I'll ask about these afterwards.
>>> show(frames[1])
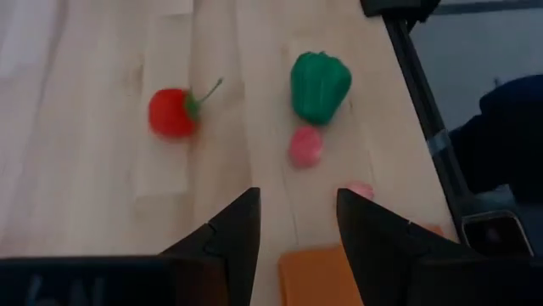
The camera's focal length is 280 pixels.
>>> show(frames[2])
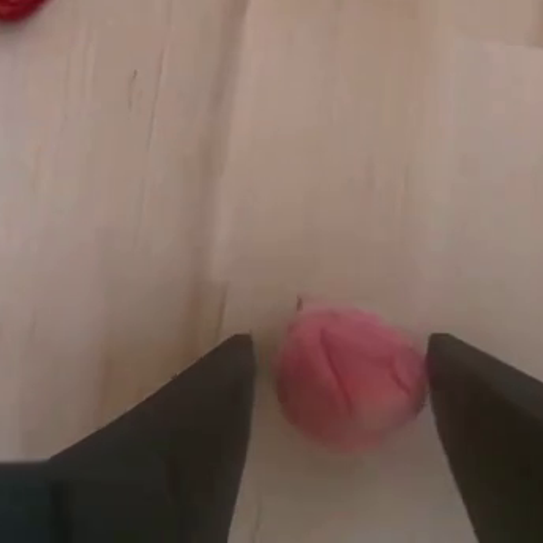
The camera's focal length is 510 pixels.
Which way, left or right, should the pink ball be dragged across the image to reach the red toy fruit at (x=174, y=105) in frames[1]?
Left.
